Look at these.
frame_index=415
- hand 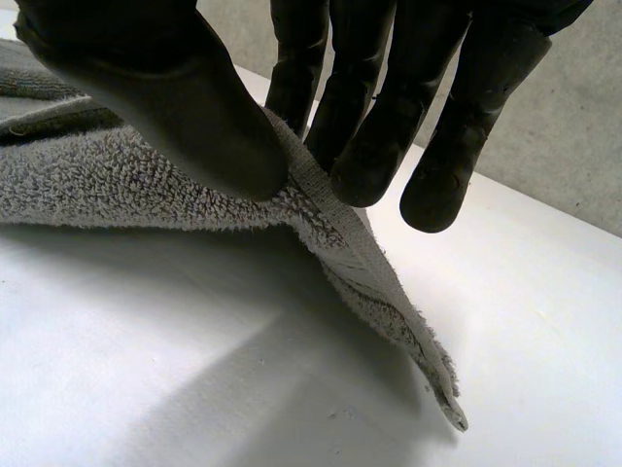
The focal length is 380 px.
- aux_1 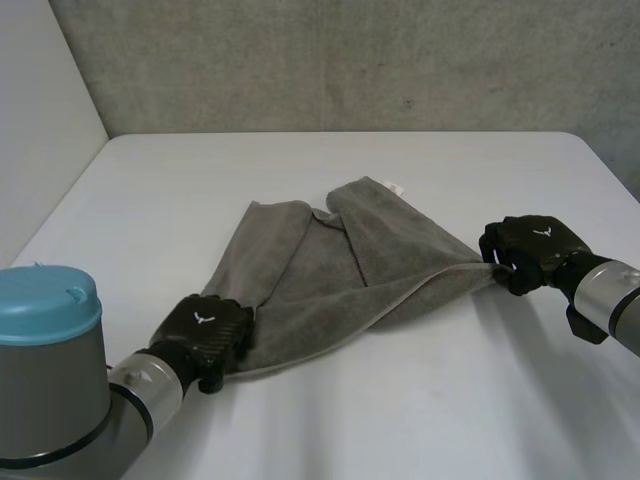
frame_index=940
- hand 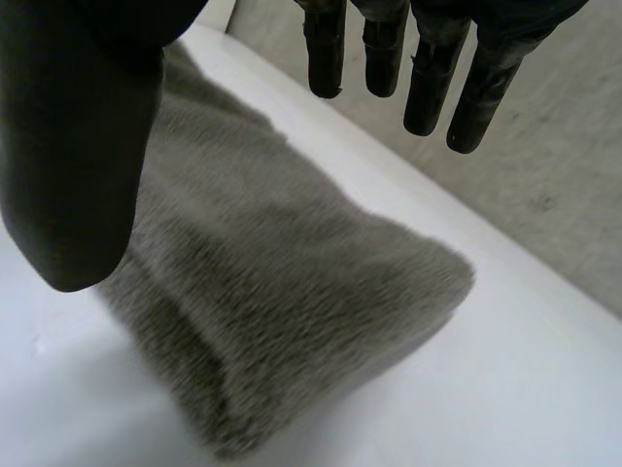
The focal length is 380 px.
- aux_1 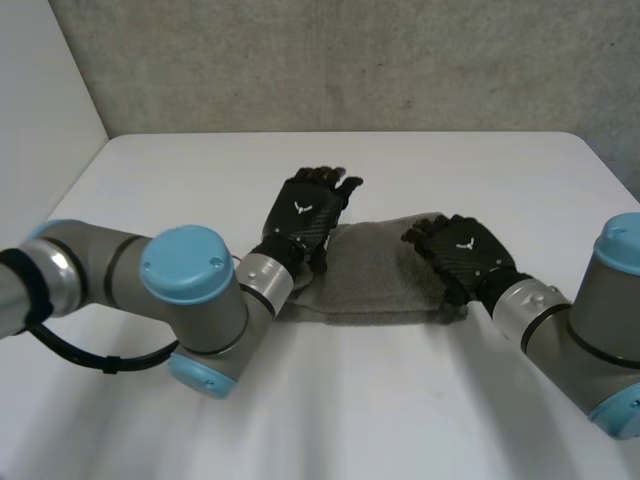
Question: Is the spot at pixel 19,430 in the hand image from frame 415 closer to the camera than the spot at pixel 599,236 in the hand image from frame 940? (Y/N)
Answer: Y

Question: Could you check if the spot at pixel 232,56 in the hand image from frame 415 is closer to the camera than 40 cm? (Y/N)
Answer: N

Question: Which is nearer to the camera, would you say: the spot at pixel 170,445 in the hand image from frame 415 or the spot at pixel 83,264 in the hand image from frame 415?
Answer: The spot at pixel 170,445 in the hand image from frame 415

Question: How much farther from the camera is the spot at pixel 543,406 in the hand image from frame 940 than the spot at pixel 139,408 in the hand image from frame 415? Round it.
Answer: 11 cm

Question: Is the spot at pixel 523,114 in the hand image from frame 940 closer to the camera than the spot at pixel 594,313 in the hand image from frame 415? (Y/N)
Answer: N

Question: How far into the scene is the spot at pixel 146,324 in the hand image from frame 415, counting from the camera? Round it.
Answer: 17 cm

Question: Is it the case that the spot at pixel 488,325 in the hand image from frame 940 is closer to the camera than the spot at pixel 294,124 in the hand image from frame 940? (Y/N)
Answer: Y

